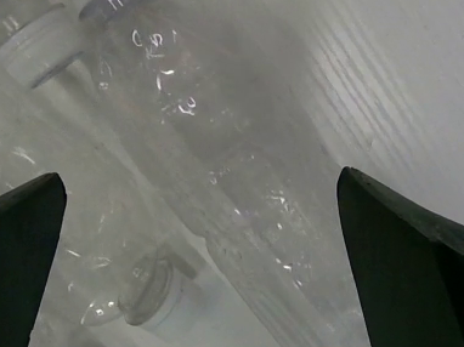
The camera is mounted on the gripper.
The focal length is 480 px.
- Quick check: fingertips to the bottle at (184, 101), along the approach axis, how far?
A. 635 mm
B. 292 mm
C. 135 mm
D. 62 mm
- D. 62 mm
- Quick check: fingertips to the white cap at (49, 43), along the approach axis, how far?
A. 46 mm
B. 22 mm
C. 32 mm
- A. 46 mm
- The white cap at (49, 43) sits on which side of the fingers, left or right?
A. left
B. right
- A. left
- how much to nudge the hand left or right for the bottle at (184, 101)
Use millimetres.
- Left 9 mm
